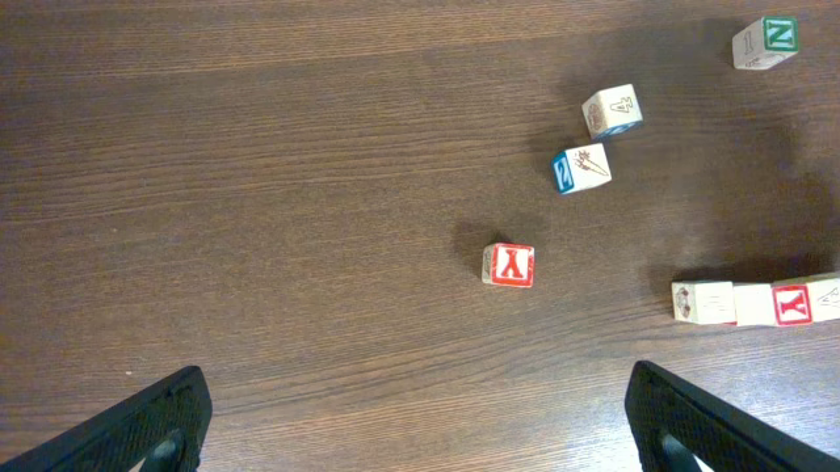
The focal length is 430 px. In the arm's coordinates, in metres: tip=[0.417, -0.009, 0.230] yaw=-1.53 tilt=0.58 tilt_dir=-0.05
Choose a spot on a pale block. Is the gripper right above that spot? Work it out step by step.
Pale block: at (582, 168)
Where the gripper would land: (401, 317)
Offset right in the picture ≈ 0.135 m
Offset up in the picture ≈ 0.115 m
Picture right, in the arm's axes = (cos(yaw), sin(yaw)) = (cos(-1.53), sin(-1.53)) = (0.041, -0.999)
Picture up, in the arm's axes = (-sin(yaw), cos(yaw)) = (0.999, 0.041)
Move = offset right · picture right + offset up · picture up = 0.135 · (0.041, -0.999) + 0.115 · (0.999, 0.041) = (0.120, -0.130) m
New position = tip + move = (0.417, -0.009) + (0.120, -0.130) = (0.537, -0.139) m
Length of the move = √(0.120² + (-0.130)²) = 0.177 m
Lined up (within 0.02 m)? 0.177 ≥ 0.02, so no
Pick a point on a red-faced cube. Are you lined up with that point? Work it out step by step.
Red-faced cube: at (508, 257)
Where the gripper would land: (401, 317)
Offset right in the picture ≈ 0.077 m
Offset up in the picture ≈ 0.046 m
Picture right, in the arm's axes = (cos(yaw), sin(yaw)) = (cos(-1.53), sin(-1.53)) = (0.041, -0.999)
Picture up, in the arm's axes = (-sin(yaw), cos(yaw)) = (0.999, 0.041)
Move = offset right · picture right + offset up · picture up = 0.077 · (0.041, -0.999) + 0.046 · (0.999, 0.041) = (0.049, -0.075) m
New position = tip + move = (0.417, -0.009) + (0.049, -0.075) = (0.466, -0.084) m
Length of the move = √(0.049² + (-0.075)²) = 0.090 m
Lined up (within 0.02 m)? 0.090 ≥ 0.02, so no
